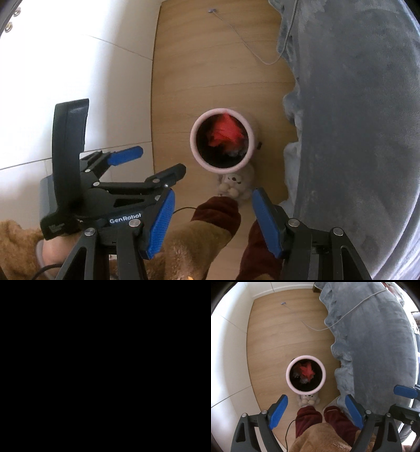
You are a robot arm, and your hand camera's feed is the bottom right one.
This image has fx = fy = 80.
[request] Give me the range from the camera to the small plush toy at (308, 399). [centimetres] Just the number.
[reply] 53.1
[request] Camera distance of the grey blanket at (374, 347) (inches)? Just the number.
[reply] 7.6
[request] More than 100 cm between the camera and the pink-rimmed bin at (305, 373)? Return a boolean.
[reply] False
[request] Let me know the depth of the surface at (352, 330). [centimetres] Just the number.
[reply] 26.7
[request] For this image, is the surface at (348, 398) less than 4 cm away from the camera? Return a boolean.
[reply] False
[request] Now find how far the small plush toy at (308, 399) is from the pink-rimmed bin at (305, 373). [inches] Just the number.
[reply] 7.5
